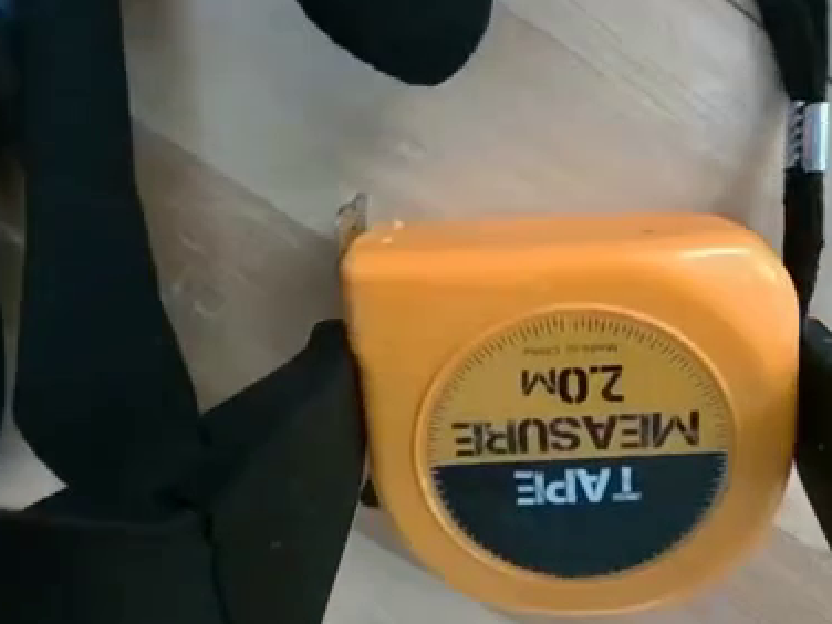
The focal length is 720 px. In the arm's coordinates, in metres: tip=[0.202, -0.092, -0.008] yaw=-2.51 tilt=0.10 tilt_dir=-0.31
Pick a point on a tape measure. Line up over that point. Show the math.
Tape measure: pixel (576, 339)
Where the gripper would land: (588, 362)
Gap right in the picture ≈ -0.002 m
Gap up in the picture ≈ 0.011 m
Picture right, in the arm's axes = (cos(yaw), sin(yaw)) = (cos(-2.51), sin(-2.51)) = (-0.807, -0.590)
Picture up, in the arm's axes = (-sin(yaw), cos(yaw)) = (0.590, -0.807)
Move = gap right × picture right + gap up × picture up = -0.002 × (-0.807, -0.590) + 0.011 × (0.590, -0.807) = (0.008, -0.008) m
Target = tip + move = (0.202, -0.092) + (0.008, -0.008) = (0.210, -0.100) m
Distance to move = √(0.008² + (-0.008)²) = 0.011 m
Lined up before the move (within 0.02 m)? 0.011 < 0.02, so yes
